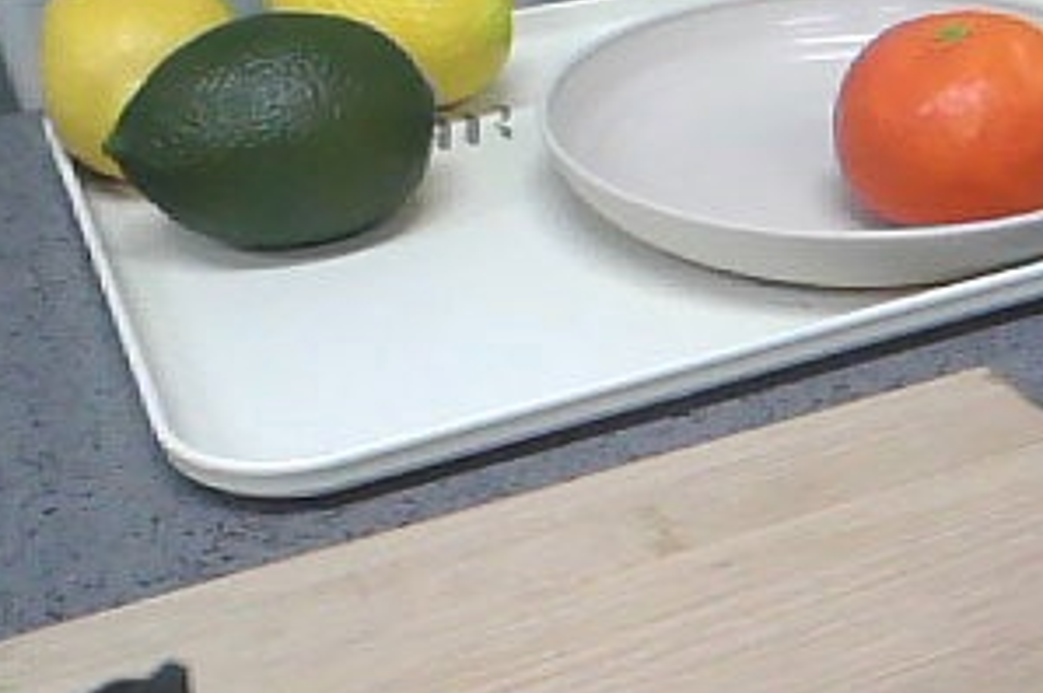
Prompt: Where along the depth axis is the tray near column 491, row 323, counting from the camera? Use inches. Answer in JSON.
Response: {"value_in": 18.0}

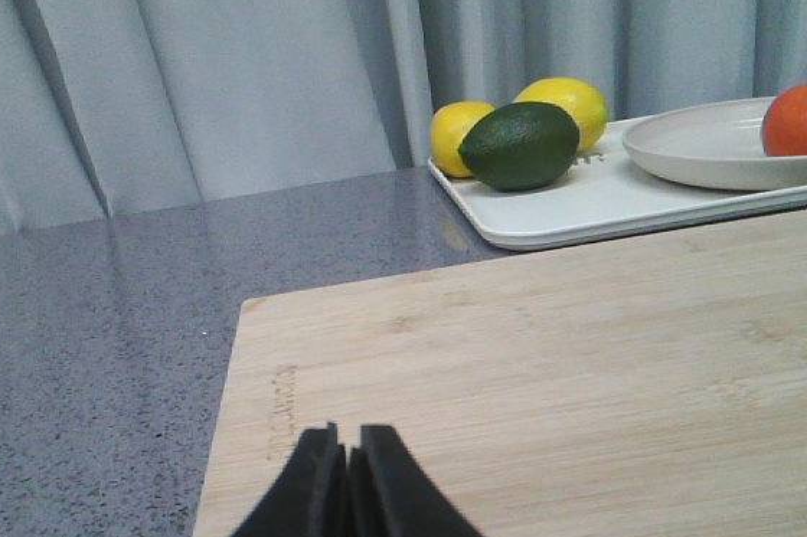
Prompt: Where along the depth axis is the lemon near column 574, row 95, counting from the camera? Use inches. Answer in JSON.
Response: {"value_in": 22.7}

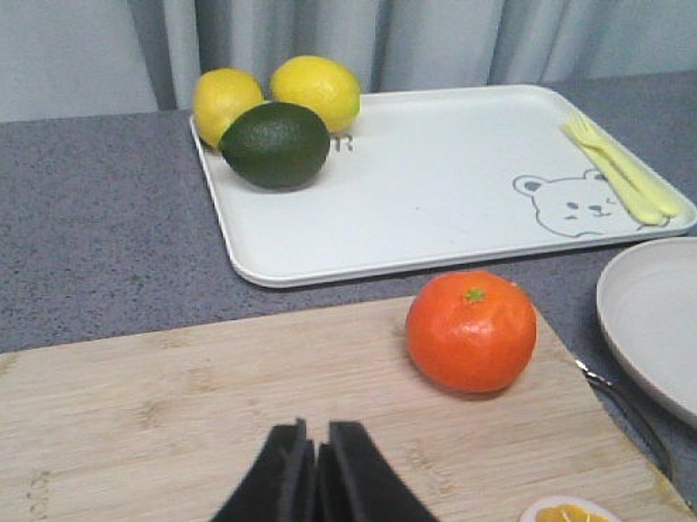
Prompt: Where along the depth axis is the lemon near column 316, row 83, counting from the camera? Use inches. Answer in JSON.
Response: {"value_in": 23.2}

